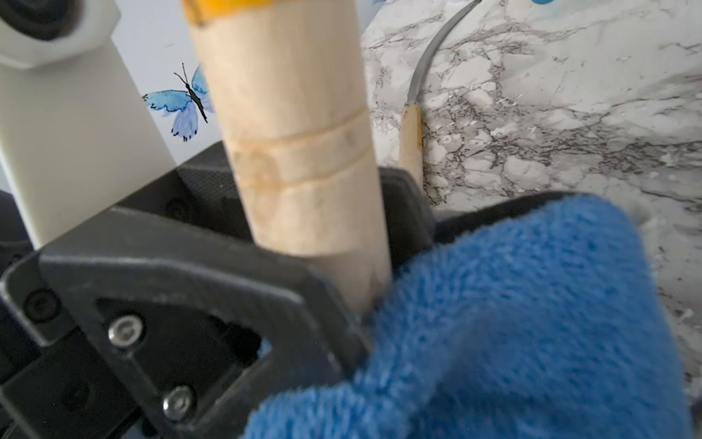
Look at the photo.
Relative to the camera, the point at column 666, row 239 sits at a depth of 22.2 cm.
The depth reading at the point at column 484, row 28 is 40.6 cm.
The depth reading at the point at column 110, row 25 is 9.0 cm.
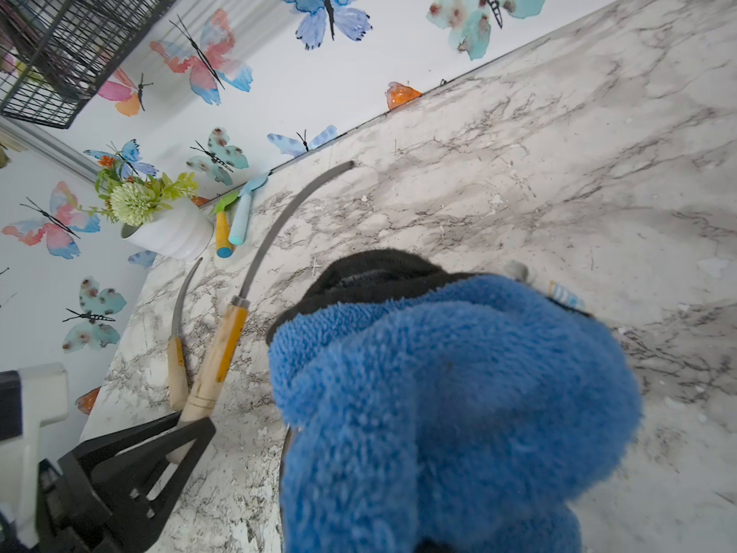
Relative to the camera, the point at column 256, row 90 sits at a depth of 51.5 cm.
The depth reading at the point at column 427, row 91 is 49.2 cm.
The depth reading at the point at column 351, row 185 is 46.3 cm.
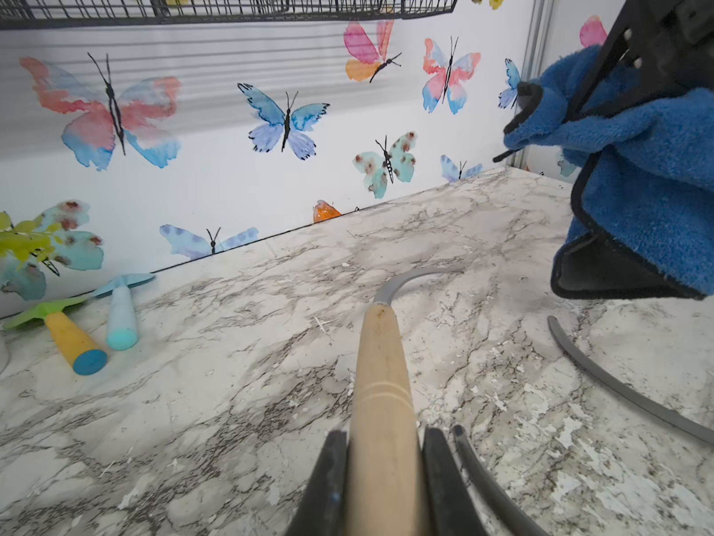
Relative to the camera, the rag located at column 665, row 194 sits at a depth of 17.1 cm.
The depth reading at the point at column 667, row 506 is 17.6 cm.
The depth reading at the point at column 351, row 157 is 56.5 cm.
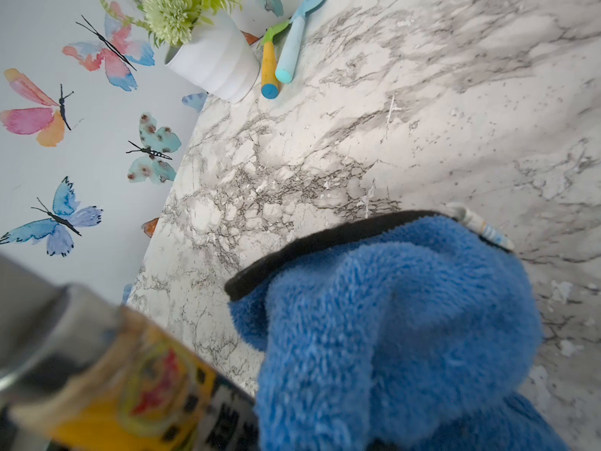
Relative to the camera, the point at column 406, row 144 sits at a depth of 20.9 cm.
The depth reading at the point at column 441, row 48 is 21.4 cm.
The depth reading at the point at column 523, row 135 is 15.2 cm.
